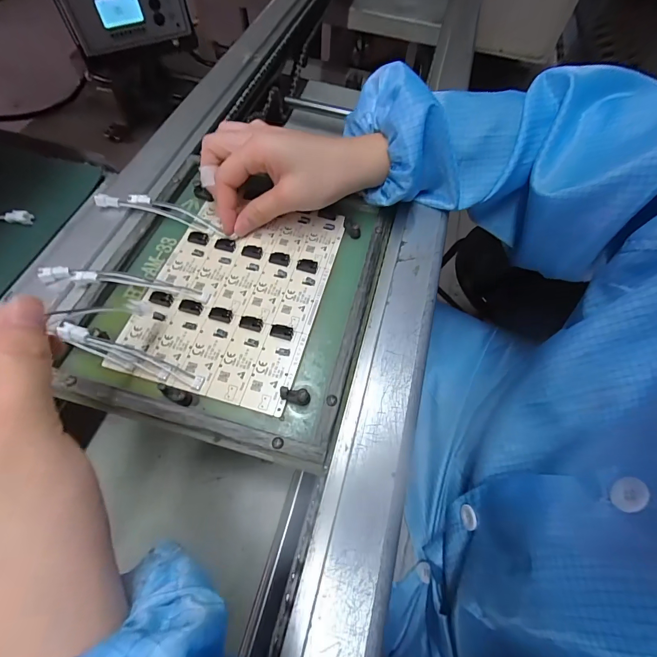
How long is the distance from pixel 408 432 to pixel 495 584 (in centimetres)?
12.9

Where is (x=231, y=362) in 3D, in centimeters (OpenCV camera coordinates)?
(-7.0, 2.4, 25.7)

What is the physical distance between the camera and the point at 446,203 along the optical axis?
32.3 cm

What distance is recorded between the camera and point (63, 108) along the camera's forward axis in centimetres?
50.8

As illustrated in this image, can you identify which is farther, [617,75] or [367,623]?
[617,75]

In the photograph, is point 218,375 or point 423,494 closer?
point 218,375

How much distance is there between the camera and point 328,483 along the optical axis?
0.723 feet

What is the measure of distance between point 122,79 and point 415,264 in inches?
21.20

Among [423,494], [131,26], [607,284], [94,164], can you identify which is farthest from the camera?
[131,26]

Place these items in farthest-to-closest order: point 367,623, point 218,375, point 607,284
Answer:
point 607,284 → point 218,375 → point 367,623

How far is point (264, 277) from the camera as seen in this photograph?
29.5 centimetres

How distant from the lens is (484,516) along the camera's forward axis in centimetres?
28.5

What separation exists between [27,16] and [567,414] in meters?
2.500

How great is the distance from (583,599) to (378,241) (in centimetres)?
26.5

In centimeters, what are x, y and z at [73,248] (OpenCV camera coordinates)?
(-21.0, -6.6, 29.6)

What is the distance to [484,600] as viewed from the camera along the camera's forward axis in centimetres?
25.7

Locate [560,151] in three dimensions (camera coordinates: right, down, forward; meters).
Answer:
(0.199, -0.152, 0.307)

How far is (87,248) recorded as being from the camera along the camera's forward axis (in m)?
0.297

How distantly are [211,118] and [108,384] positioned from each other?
0.295 meters

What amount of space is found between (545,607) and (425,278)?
8.82 inches

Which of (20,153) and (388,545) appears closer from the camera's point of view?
(388,545)

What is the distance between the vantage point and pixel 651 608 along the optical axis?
0.156 m

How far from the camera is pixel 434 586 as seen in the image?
37.3 cm
